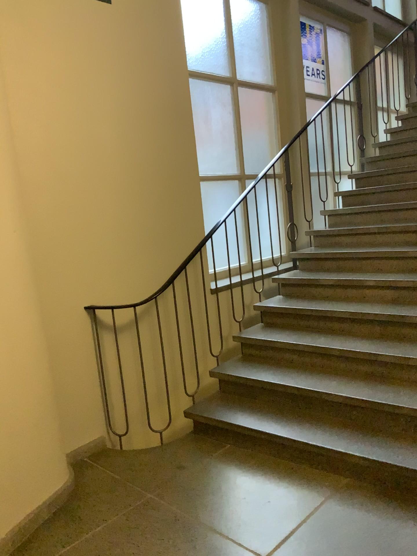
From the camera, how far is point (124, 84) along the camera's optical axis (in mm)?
3045

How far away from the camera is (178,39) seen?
11.1ft

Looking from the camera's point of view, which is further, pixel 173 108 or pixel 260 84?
pixel 260 84

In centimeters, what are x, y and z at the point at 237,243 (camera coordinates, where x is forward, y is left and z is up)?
(402, -25, 25)

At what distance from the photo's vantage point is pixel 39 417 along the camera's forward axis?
2.28m

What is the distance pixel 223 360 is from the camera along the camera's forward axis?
3557 mm

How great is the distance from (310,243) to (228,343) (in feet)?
4.14

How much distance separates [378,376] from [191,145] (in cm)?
208

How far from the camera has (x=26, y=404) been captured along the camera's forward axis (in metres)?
2.21

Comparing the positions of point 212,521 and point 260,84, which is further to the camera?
point 260,84

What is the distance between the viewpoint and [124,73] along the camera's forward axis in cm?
304

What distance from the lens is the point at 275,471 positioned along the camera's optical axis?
8.01 ft

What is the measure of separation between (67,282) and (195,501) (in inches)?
55.4

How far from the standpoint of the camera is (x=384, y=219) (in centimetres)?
396

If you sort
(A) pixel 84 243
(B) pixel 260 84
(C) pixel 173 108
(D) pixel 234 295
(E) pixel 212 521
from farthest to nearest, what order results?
1. (B) pixel 260 84
2. (D) pixel 234 295
3. (C) pixel 173 108
4. (A) pixel 84 243
5. (E) pixel 212 521

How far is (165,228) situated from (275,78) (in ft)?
7.49

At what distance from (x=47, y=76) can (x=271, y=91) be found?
102 inches

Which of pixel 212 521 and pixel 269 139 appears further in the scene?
pixel 269 139

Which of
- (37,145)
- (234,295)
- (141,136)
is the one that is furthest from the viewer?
(234,295)

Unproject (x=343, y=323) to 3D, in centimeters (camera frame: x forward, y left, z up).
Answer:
(316, -93, -35)

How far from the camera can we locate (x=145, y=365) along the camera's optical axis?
3.18m

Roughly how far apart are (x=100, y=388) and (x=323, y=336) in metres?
1.51

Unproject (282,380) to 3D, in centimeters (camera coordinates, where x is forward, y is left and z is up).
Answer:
(293, -47, -68)
